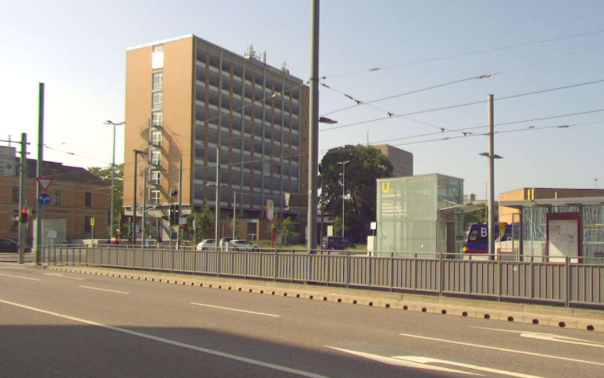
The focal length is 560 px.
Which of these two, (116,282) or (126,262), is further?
(126,262)

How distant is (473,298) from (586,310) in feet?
7.94

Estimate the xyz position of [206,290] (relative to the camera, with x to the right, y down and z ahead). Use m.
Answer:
(-2.78, 2.96, 16.99)

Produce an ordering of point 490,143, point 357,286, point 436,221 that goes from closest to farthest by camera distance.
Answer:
point 357,286, point 490,143, point 436,221

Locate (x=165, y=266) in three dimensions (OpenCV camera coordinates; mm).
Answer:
(-4828, 2724, 20694)

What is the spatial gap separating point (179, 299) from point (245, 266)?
3.44 meters

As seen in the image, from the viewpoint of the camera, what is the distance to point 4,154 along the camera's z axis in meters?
32.1

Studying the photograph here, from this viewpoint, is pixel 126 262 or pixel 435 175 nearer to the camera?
pixel 126 262

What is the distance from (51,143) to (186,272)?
57.4 ft

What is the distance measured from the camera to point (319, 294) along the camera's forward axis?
14.3 meters

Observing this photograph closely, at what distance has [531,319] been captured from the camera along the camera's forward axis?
32.5 ft

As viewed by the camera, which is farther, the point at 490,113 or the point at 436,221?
the point at 436,221

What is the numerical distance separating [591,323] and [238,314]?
6526mm

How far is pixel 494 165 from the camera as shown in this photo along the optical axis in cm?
2289

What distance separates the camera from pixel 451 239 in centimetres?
2673

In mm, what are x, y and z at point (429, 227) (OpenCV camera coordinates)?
(5934, 1753, 25458)

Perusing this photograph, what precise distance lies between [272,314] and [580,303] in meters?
5.92

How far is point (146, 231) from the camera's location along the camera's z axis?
80988 millimetres

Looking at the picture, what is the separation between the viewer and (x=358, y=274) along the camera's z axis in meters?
13.9

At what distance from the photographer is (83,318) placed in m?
10.3

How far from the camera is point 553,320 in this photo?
379 inches

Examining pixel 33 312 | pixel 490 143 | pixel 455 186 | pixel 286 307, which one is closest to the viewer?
pixel 33 312

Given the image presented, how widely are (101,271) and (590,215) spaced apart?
1963 centimetres
